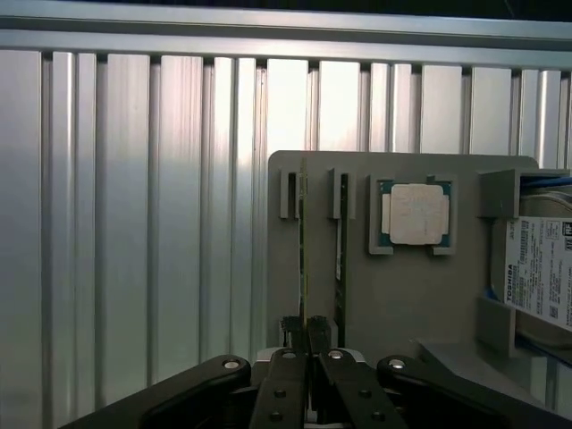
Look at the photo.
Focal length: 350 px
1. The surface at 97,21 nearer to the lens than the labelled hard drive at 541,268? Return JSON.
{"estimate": false}
